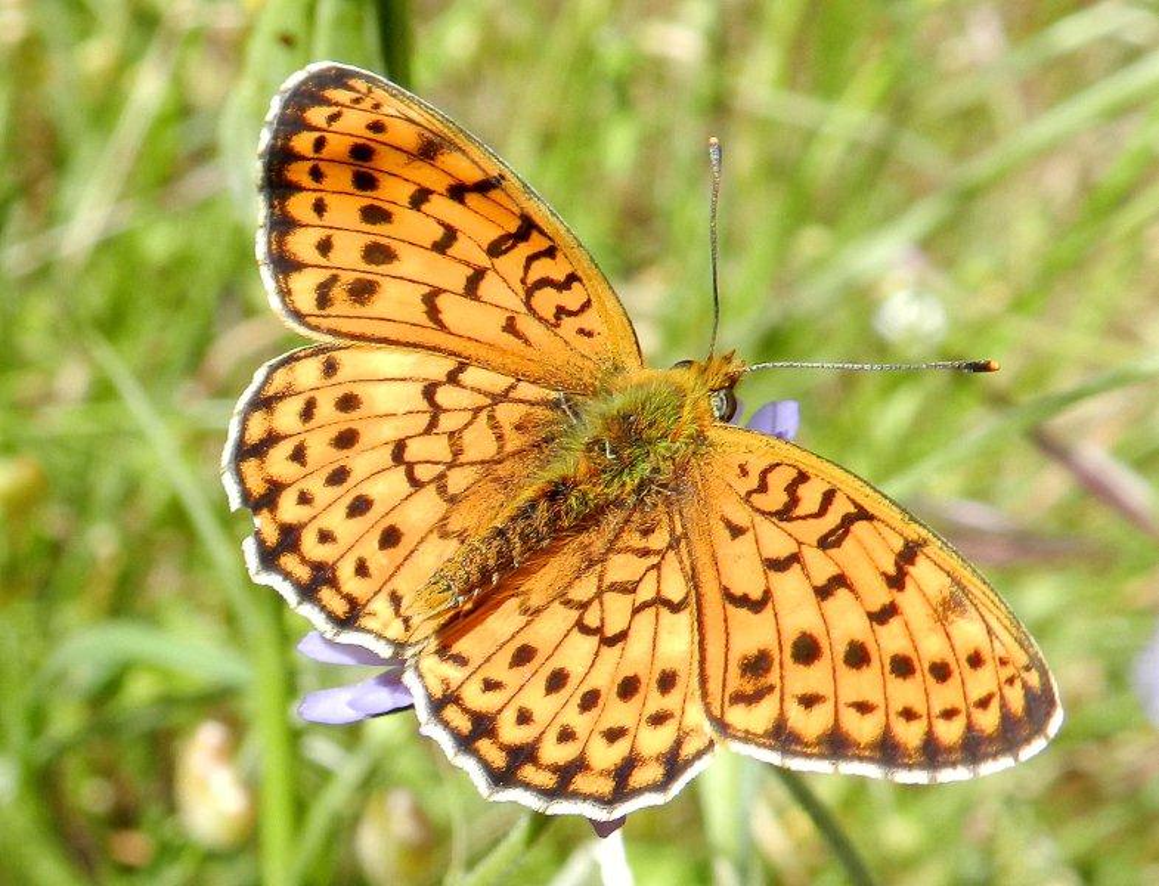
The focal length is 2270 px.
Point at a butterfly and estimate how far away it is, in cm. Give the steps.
Location: (578, 499)
Edges: (259, 245), (967, 777)
Apparent size = √((967 - 259)² + (777 - 245)²) = 886 px
True size ≈ 4.0 cm
Depth = focal length · true size / apparent size = 2270 · 4.0 / 886 = 10.2 cm
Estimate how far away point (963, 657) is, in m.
0.096
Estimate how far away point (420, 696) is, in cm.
9.8
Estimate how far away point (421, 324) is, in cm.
10.7
